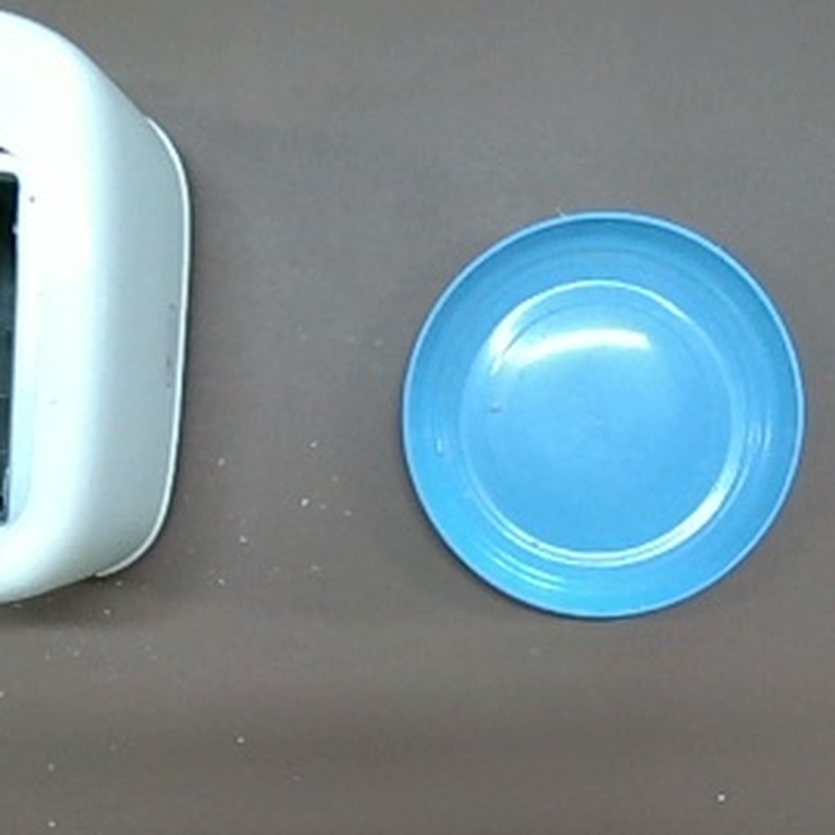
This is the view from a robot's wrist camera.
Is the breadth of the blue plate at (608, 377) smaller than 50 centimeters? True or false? True
